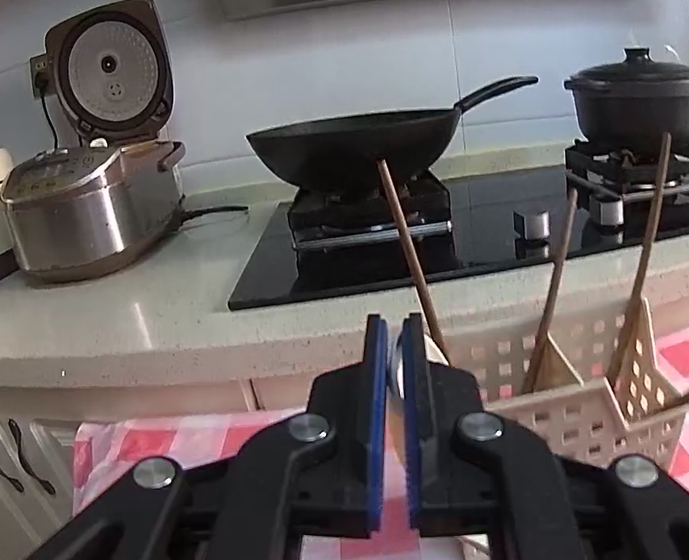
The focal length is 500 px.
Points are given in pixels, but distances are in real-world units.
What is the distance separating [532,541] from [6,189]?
0.803m

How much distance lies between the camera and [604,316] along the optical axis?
298 mm

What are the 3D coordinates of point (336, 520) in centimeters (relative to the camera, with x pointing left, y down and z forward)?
(0.2, 3.6, 6.9)

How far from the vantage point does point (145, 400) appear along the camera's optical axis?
495mm

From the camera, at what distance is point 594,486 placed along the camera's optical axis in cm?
6.8

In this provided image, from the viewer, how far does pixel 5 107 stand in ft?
3.056

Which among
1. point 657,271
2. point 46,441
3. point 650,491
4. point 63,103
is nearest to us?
point 650,491

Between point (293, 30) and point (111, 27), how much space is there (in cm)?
35.8

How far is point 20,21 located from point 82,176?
63.4cm

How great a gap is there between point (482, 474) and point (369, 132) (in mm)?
527

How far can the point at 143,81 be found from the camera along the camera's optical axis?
83.0 cm

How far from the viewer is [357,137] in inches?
22.28

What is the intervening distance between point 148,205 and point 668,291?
71.7 centimetres

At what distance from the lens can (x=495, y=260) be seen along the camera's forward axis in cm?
53.1

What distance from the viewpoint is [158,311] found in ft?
1.785

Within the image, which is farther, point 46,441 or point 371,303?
point 46,441

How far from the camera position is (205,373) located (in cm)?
46.2

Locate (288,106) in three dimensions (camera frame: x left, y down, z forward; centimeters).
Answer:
(11.5, -33.7, 93.9)

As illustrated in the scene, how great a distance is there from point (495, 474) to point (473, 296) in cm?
40.3

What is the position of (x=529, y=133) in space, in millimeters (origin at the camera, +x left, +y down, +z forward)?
(-386, -301, 959)

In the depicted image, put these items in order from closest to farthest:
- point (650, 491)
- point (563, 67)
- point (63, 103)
point (650, 491)
point (63, 103)
point (563, 67)

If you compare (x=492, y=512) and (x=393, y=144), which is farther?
(x=393, y=144)

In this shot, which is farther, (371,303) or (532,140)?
(532,140)
